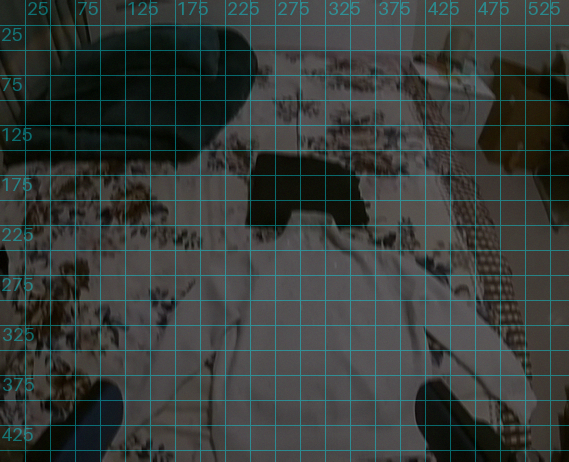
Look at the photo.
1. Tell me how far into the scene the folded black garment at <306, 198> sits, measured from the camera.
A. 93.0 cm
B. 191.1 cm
A
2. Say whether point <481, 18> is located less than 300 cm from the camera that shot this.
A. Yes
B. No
A
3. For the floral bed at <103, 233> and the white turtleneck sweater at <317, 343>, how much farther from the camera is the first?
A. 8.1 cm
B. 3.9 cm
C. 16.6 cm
C
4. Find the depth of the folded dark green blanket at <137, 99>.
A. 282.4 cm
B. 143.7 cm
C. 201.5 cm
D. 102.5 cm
D
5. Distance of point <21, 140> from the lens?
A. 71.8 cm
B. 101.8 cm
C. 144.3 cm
B
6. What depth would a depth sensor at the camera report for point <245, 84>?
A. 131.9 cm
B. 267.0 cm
A
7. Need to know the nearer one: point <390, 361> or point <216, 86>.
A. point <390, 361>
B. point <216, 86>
A
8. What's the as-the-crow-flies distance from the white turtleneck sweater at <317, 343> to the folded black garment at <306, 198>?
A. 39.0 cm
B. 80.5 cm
A
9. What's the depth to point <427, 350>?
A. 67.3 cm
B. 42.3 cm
A
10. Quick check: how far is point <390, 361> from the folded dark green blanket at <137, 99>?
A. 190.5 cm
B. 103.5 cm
B
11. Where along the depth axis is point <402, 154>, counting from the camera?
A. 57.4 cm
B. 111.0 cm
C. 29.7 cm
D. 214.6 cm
B
